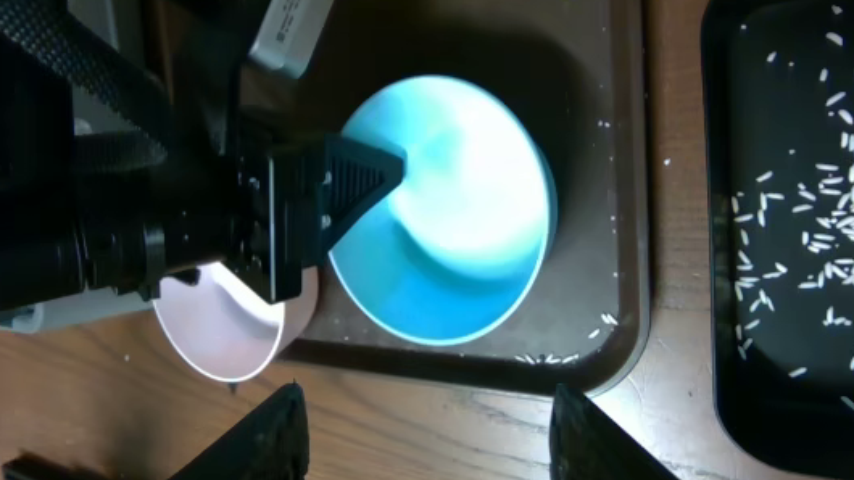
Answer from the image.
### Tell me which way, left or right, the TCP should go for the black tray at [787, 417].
right

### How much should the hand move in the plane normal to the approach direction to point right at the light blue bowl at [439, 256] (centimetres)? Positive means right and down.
0.8, 5.3

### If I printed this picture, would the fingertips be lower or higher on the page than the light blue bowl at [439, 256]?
lower

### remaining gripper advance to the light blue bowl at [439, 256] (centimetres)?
17.6

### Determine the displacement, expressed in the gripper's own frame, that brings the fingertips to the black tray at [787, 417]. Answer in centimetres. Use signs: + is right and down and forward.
15.4, 8.9, 9.7

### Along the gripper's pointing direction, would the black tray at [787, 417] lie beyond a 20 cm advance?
no

